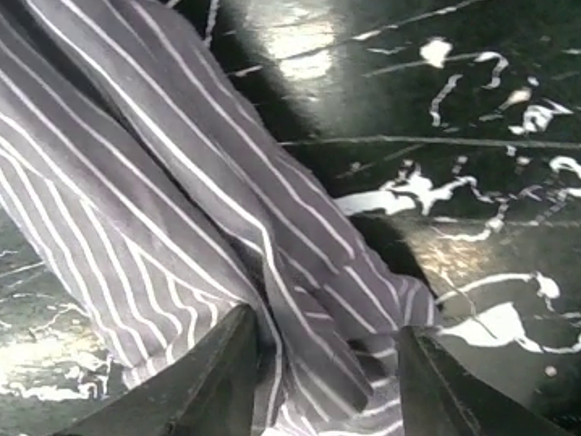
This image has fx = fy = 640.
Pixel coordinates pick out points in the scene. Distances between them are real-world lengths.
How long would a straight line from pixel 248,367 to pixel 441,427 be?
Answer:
2.0 inches
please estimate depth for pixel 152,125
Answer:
5.6 inches
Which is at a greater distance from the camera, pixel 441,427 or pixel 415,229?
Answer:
Pixel 415,229
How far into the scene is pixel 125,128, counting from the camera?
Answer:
5.8 inches
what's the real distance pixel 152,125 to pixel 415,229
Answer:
3.0 inches
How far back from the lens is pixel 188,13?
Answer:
6.4 inches
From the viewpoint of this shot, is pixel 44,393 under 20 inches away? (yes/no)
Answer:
Yes
